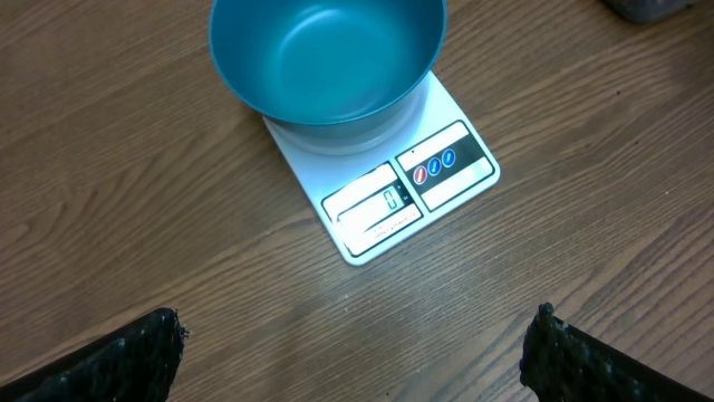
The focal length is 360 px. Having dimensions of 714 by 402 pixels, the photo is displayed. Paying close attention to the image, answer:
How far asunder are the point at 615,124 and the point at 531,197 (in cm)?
10.7

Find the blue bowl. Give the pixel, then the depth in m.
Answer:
[324, 56], 0.315 m

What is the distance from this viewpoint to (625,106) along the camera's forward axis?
1.084 ft

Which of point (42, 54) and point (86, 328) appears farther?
point (42, 54)

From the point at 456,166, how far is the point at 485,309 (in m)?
0.120

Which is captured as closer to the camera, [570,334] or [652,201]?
[570,334]

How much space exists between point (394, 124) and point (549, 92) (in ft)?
0.530

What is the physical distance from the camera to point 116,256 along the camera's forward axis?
32.6 centimetres

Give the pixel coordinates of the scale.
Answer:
(385, 206)

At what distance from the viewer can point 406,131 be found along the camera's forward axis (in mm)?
312

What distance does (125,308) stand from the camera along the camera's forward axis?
12.32 inches

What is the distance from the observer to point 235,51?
10.88 inches

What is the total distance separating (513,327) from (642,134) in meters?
0.210

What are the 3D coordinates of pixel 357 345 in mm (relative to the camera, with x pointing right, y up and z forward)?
(-1, -116, 293)

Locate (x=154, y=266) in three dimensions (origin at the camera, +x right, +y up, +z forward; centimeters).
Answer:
(-18.2, -5.7, 32.1)

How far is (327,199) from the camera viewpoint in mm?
304

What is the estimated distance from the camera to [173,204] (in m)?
0.335

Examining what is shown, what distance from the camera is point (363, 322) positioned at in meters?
0.298

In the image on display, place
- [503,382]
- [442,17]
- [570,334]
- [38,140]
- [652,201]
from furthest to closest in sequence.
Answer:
1. [38,140]
2. [652,201]
3. [503,382]
4. [442,17]
5. [570,334]
